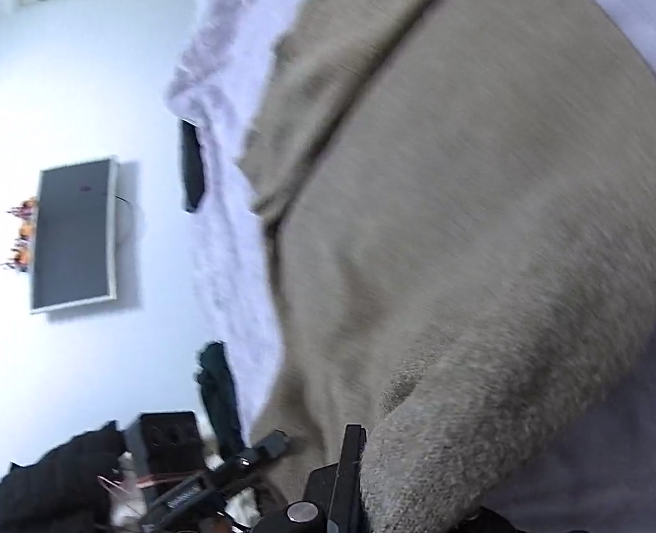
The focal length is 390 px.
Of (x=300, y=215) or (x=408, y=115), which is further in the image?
(x=300, y=215)

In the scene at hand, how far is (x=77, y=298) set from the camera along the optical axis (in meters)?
1.402

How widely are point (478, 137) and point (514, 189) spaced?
1.45 inches

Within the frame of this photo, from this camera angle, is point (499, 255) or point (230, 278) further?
point (230, 278)

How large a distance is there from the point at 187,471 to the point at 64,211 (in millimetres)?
1625

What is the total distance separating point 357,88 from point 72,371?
5.413 ft

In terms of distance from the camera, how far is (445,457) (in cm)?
7.4

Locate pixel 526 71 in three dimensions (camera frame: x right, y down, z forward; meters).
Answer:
(0.081, -0.089, 0.137)

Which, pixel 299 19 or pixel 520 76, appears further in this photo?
pixel 299 19

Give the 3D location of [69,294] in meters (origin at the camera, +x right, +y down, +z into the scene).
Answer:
(-1.116, 0.058, 1.393)

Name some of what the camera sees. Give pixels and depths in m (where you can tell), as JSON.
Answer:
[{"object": "wall screen", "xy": [72, 235], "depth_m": 1.465}, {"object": "black garment", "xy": [56, 514]}, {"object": "sweater", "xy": [471, 225], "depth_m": 0.167}]

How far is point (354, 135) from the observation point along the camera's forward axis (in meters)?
0.283

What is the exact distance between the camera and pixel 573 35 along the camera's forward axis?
11.3 centimetres

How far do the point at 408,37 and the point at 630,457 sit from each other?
258 mm

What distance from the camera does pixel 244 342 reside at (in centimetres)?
63.7

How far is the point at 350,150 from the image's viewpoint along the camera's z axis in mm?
288

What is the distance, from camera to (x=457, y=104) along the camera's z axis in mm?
179

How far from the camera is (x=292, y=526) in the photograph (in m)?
0.069
